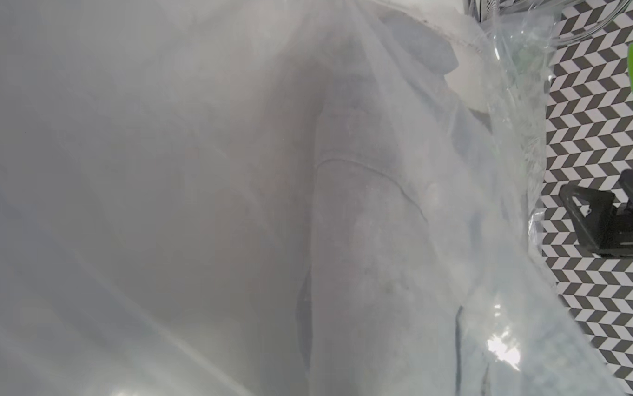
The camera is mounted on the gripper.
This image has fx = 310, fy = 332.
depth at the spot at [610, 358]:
57.8 centimetres
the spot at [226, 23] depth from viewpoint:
13.4 centimetres
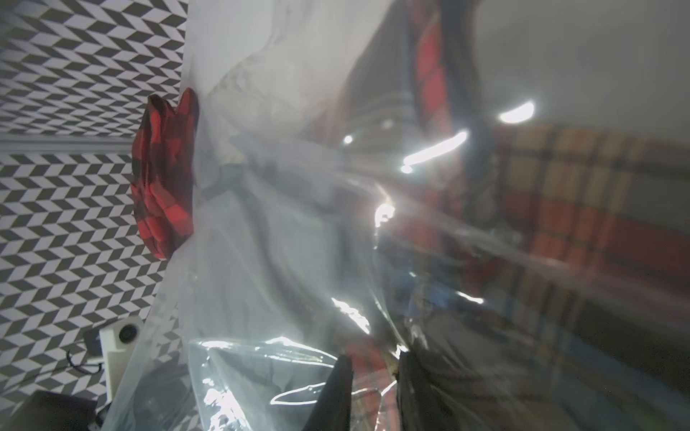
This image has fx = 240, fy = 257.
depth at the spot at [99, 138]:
59.5 centimetres
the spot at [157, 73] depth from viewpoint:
46.2 centimetres
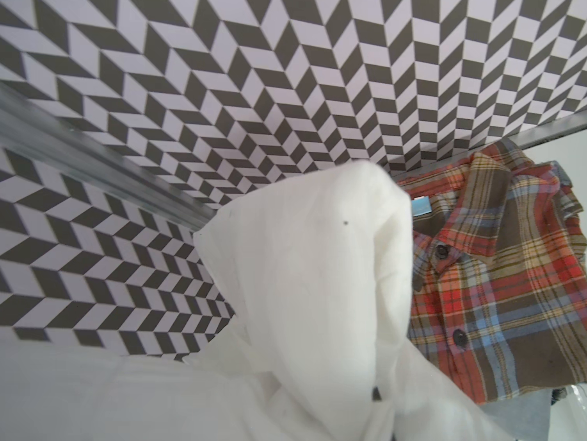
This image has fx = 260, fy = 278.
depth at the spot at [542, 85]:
27.3 centimetres
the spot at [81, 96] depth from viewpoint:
26.4 centimetres
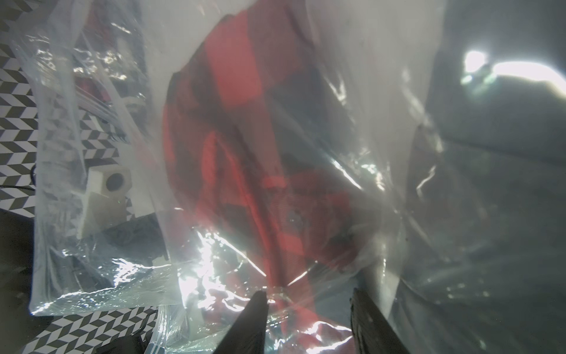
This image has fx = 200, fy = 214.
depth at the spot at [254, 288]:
14.5 centimetres
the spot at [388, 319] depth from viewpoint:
9.6 centimetres
